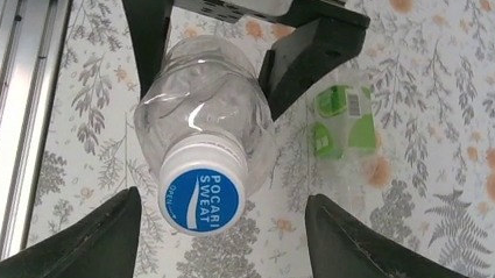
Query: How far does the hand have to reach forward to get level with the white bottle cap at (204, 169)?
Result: Around 0.008 m to go.
